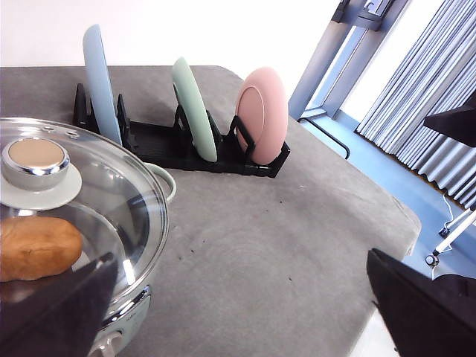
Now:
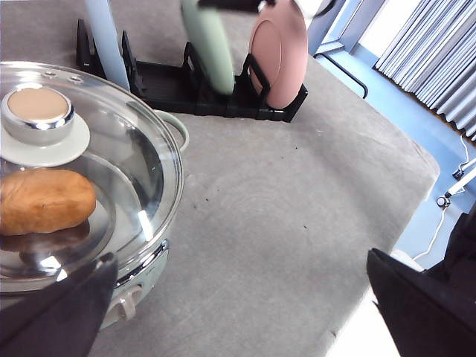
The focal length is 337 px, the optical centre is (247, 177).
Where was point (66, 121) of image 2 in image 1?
[60, 168]
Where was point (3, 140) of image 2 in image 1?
[2, 187]
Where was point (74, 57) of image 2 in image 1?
[71, 117]
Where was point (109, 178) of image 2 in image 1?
[96, 227]
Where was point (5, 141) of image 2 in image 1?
[3, 187]
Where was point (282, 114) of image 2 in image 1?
[266, 170]
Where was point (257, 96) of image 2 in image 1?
[243, 153]
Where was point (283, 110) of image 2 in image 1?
[268, 166]
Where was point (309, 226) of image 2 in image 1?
[294, 278]
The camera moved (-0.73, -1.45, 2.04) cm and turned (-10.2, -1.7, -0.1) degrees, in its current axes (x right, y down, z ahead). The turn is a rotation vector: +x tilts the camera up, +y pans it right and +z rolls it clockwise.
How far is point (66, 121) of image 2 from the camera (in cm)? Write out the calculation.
Same point in image 1: (60, 168)
Lens distortion: small
Without the rotation = (60, 168) rotated by (10.2, 1.7, 0.1) degrees = (69, 107)
Parallax in y = 107 - 121 = -14 px
Pixels from centre = 107 - 177 = -70 px
Depth = (focal length * move down - pixels from centre * move ahead) / parallax = (337 * (-1.45) - (-70) * 2.04) / (-14) = (-488.65 - (-142.8)) / (-14) = -345.85 / (-14) = 24.7 cm
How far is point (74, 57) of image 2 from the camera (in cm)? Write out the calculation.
Same point in image 1: (71, 117)
Lens distortion: small
Without the rotation = (71, 117) rotated by (10.2, 1.7, 0.1) degrees = (75, 54)
Parallax in y = 54 - 57 = -3 px, too small to triangulate
Estimated depth: about 59.5 cm
